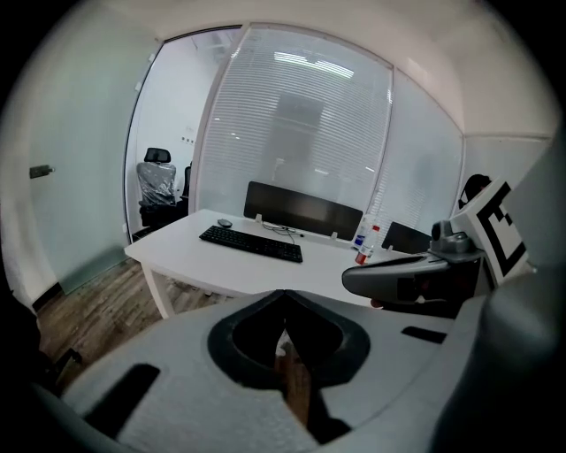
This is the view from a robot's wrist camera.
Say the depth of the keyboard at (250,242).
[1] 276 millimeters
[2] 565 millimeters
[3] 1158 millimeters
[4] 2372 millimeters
[2] 565 millimeters

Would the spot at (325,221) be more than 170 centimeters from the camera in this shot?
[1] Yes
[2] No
[2] No

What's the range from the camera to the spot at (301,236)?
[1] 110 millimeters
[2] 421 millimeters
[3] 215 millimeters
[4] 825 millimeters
[4] 825 millimeters

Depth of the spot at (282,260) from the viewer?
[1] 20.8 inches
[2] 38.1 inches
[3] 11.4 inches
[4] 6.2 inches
[1] 20.8 inches

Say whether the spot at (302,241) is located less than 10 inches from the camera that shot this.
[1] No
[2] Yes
[1] No

